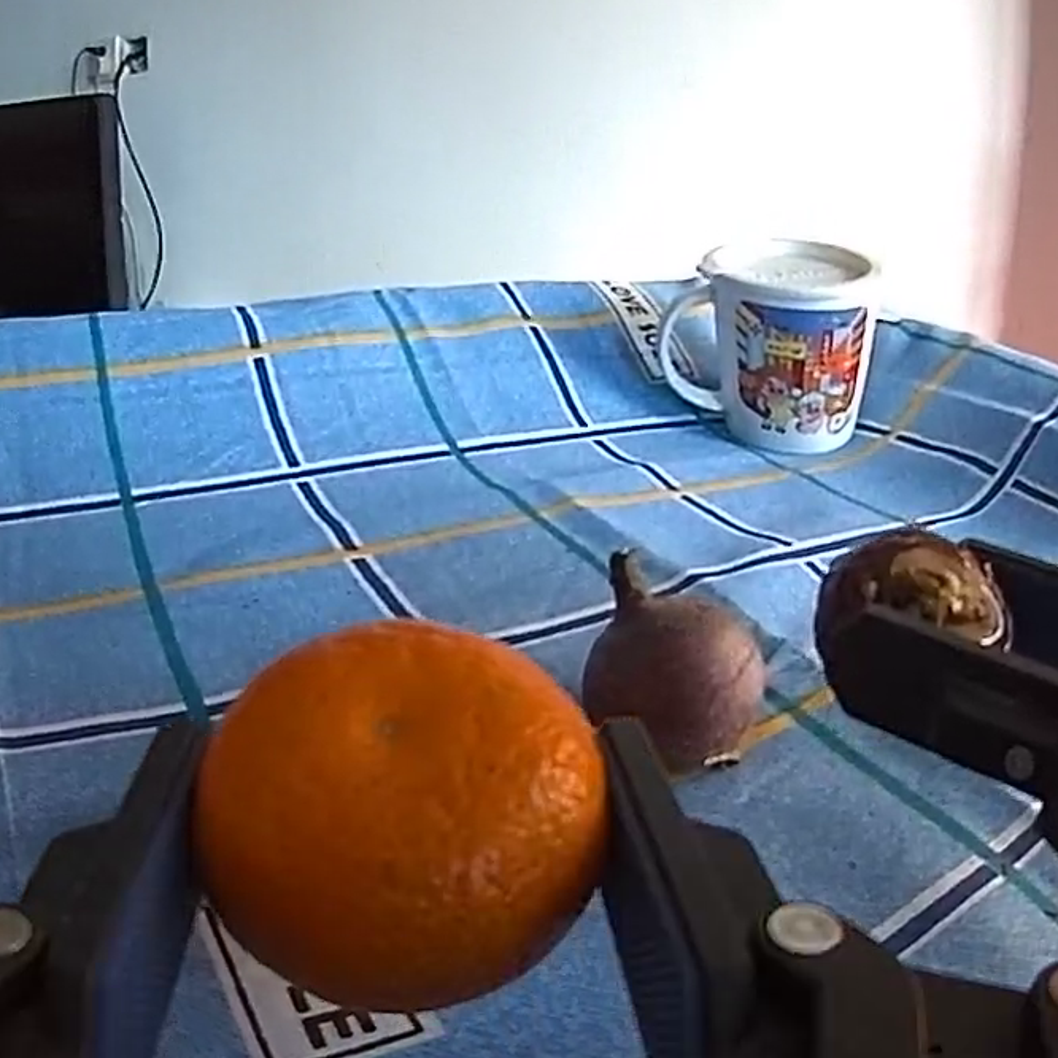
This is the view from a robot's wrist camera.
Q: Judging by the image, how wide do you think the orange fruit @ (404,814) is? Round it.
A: 4 cm, roughly.
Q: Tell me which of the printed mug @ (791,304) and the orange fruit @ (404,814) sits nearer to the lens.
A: That would be the orange fruit.
